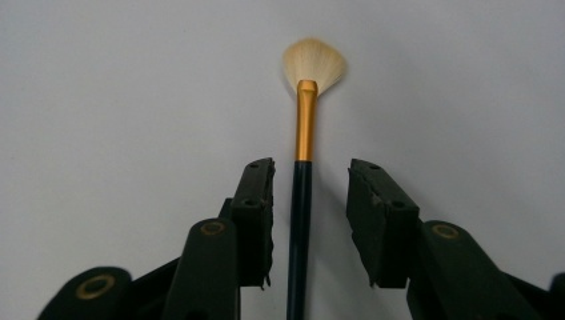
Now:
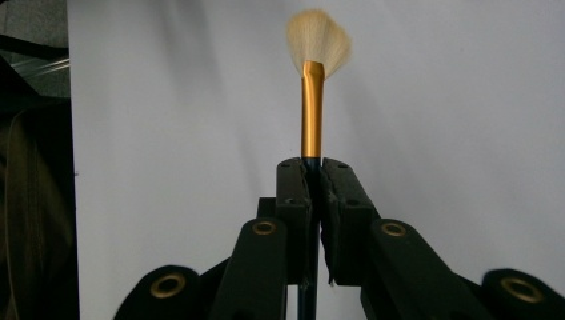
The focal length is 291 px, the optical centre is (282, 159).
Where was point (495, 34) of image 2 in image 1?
out of view
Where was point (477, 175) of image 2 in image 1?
[263, 124]
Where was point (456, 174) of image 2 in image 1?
[236, 131]
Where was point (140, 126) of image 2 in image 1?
out of view
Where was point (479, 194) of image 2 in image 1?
[267, 150]
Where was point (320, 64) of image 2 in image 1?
moved
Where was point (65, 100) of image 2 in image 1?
out of view
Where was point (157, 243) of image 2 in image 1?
out of view
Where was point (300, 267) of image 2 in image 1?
on the gripper
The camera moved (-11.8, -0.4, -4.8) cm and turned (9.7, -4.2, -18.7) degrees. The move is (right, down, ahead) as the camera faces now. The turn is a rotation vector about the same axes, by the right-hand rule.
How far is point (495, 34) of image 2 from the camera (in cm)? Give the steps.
Match in image 1: out of view, so can't triangulate
Depth: about 21.8 cm
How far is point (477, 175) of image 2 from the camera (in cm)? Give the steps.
Match in image 1: (263, 124)
Lens distortion: small
Corrected for the turn = (263, 124) rotated by (-9.7, 4.2, 18.7) degrees = (288, 172)
Parallax in x = 288 - 477 = -189 px
Pixels from centre = 288 - 282 = 6 px
Depth = (focal length * move right - pixels from centre * move ahead) / parallax = (291 * (-11.8) - 6 * (-4.8)) / (-189) = (-3433.8 - (-28.8)) / (-189) = -3405 / (-189) = 18.0 cm
